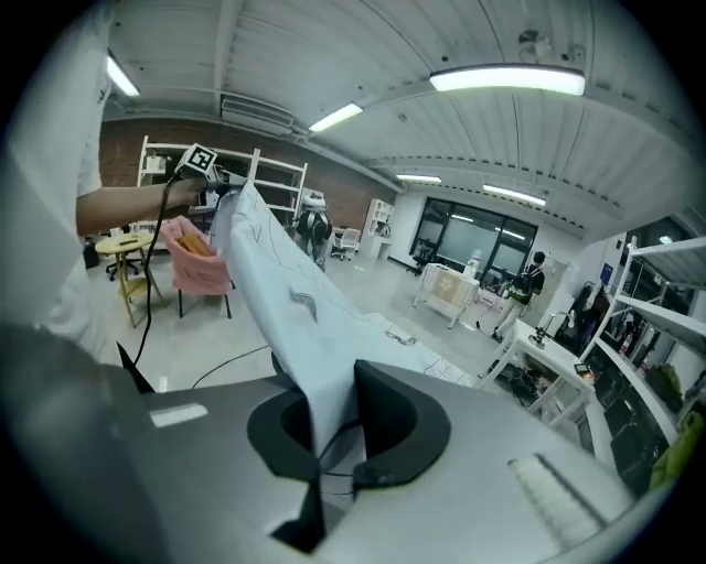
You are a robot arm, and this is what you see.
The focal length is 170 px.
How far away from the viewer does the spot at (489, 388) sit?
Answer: 130 centimeters
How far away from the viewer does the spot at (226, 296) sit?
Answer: 137 centimeters
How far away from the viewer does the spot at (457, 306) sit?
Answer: 218 centimeters
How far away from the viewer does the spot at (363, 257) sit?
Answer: 531 centimeters
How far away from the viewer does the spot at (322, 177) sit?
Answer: 378 centimeters
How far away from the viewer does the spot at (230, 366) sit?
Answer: 96 centimeters
